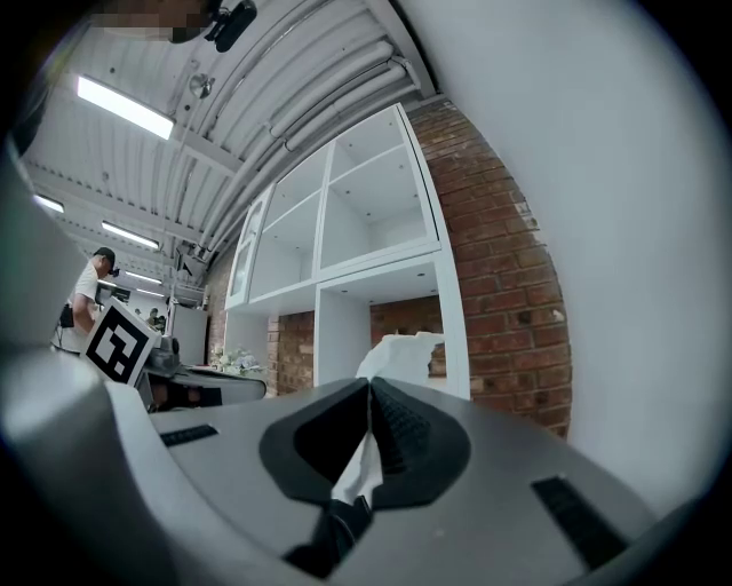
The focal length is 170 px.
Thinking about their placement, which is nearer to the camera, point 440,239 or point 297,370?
point 440,239

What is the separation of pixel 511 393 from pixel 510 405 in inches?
1.44

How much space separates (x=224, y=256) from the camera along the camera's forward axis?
2.20 metres

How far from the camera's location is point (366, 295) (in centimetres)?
45.0

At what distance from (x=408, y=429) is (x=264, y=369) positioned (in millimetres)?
836

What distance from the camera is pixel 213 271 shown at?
8.422ft

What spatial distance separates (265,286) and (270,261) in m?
0.12

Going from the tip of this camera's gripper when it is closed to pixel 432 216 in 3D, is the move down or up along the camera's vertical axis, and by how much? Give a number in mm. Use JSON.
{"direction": "up", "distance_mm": 191}

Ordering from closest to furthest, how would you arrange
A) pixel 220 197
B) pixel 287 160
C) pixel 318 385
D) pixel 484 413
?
pixel 484 413, pixel 318 385, pixel 287 160, pixel 220 197

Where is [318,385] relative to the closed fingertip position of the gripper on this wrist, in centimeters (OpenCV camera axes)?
(-9.9, 13.5, 22.1)

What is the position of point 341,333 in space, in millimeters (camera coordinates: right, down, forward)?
(-70, 97, 420)

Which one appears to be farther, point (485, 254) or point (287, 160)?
point (287, 160)

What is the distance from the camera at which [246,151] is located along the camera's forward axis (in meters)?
1.23

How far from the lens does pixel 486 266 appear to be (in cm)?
46.5

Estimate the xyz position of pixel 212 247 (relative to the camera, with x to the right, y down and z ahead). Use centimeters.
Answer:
(-252.7, -75.3, 215.9)

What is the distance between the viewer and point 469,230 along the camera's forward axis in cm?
51.1

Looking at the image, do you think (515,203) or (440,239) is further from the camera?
(515,203)

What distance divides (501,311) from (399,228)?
42.2cm

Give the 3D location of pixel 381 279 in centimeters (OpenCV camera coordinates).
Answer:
(2.3, -2.9, 33.8)

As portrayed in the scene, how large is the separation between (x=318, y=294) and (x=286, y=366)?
70.0 centimetres

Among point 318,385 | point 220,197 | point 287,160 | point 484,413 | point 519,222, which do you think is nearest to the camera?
point 484,413

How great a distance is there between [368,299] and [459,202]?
484 millimetres

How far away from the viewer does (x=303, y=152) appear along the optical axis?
3.549ft

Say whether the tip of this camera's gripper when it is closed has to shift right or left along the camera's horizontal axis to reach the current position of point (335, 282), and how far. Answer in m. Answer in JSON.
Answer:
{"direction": "left", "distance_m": 0.065}

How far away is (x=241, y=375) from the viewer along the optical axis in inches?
24.47

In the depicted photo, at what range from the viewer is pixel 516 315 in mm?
395

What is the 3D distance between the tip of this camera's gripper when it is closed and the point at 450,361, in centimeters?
17.2
